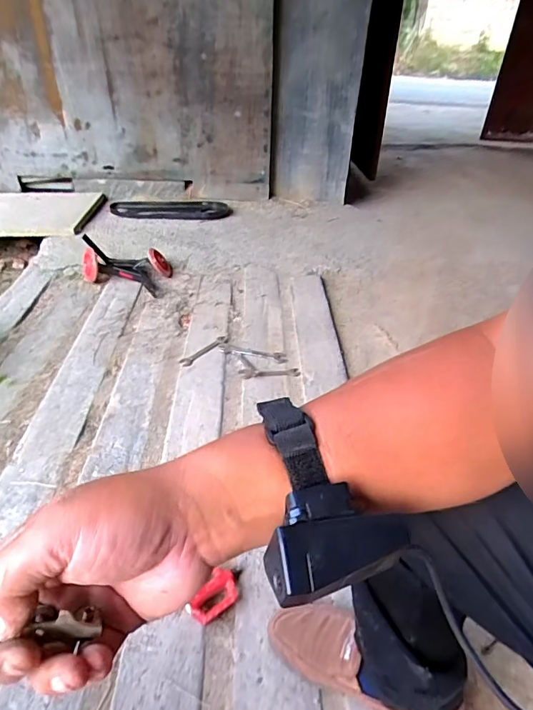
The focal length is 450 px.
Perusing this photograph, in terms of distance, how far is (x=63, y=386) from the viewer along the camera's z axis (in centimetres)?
107.1

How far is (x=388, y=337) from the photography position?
1.307m

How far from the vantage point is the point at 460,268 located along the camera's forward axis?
166.2 cm

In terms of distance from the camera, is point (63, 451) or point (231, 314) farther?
point (231, 314)

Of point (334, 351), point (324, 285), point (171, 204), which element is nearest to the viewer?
point (334, 351)

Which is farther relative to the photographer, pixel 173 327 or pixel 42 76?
pixel 42 76

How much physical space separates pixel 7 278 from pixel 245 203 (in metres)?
1.040

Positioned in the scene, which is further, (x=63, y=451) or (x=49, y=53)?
(x=49, y=53)

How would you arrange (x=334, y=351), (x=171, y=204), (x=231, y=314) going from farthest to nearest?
(x=171, y=204) → (x=231, y=314) → (x=334, y=351)

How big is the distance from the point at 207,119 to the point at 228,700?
6.636 ft

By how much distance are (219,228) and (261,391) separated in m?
0.996

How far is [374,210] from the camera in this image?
2131 millimetres

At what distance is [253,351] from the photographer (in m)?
1.211

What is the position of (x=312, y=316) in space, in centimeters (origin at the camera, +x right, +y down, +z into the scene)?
(13.8, -11.4, 134.8)

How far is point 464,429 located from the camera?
0.251 metres

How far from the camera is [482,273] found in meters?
1.599

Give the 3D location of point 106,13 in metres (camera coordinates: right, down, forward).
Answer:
(-0.587, -1.257, 1.659)

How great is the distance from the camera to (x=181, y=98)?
1.846 metres

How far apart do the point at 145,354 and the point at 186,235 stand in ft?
2.420

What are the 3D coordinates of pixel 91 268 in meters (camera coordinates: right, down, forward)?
(-0.574, -0.285, 1.482)

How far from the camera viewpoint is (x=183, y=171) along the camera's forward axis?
83.33 inches

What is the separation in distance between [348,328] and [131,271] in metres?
0.739

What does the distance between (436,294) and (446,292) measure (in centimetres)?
5.0
